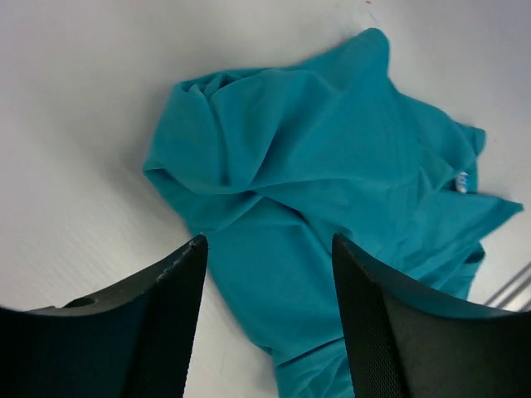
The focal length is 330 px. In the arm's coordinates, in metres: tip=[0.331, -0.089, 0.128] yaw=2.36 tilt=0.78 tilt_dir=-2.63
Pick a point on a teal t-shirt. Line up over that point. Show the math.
Teal t-shirt: pixel (332, 166)
Spot straight below the gripper: (232, 206)
Offset right in the image ≈ 0.073 m
Offset up in the image ≈ 0.030 m
Image right, in the arm's axes = (cos(yaw), sin(yaw)) = (cos(2.36), sin(2.36)) = (-0.710, 0.704)
Image up, in the arm's axes = (-sin(yaw), cos(yaw)) = (-0.704, -0.710)
Move = offset right · image right + offset up · image up = 0.073 · (-0.710, 0.704) + 0.030 · (-0.704, -0.710) = (-0.073, 0.030) m
New position = tip + move = (0.331, -0.089) + (-0.073, 0.030) = (0.258, -0.059) m
Length of the move = √((-0.073)² + 0.030²) = 0.079 m
Lined up before the move (within 0.02 m)? 0.079 ≥ 0.02, so no
